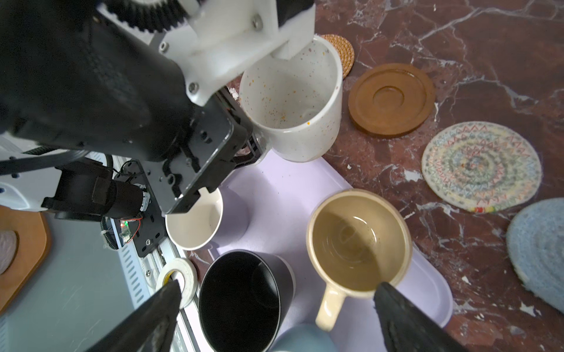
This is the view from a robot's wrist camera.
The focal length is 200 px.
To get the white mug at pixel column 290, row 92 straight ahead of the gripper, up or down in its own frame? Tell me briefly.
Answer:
It's up in the gripper's frame.
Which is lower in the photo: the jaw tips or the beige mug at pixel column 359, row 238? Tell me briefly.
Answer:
In the photo, the jaw tips appear lower than the beige mug at pixel column 359, row 238.
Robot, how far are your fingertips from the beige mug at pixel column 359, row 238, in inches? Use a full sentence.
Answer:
Measured at the fingertips, my distance to the beige mug at pixel column 359, row 238 is 7.4 inches.
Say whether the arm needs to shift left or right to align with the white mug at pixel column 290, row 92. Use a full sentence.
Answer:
Relative to the gripper, the white mug at pixel column 290, row 92 is on the right.
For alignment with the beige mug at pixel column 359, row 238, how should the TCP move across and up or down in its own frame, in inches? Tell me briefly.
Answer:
It's 4.1 inches right and 3.5 inches down.
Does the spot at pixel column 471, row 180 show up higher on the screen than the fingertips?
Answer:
Yes.
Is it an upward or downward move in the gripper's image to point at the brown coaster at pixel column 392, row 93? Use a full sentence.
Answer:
Pointing the TCP at the brown coaster at pixel column 392, row 93 means moving it in the image up.
